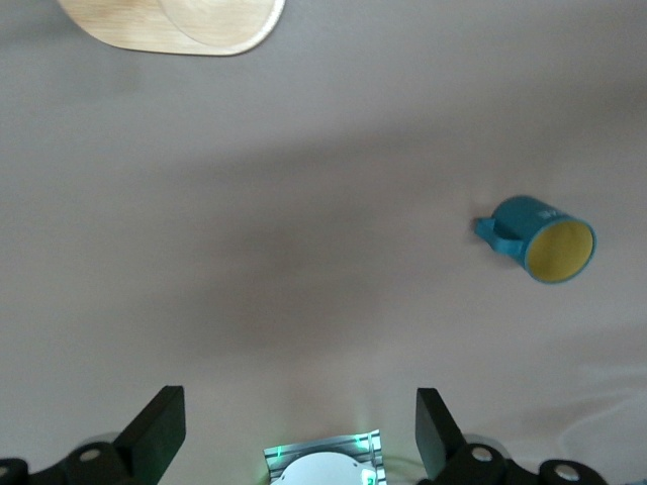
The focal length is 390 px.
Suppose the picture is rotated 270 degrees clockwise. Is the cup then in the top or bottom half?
top
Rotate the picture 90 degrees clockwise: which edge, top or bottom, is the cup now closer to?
bottom
